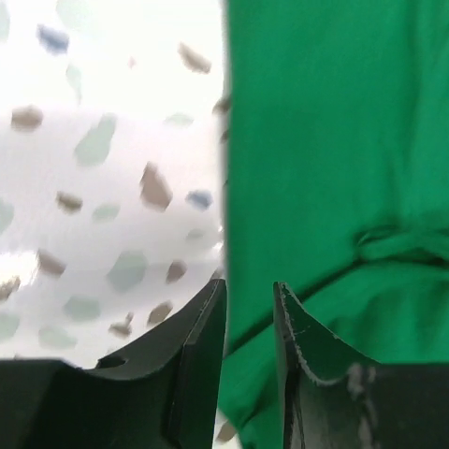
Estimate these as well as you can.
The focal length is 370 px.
The lateral correction needed for the green cloth at 382,114 is to the right.
Along the tool axis, the green cloth at 382,114 sits beyond the tool tip by 0.098m.
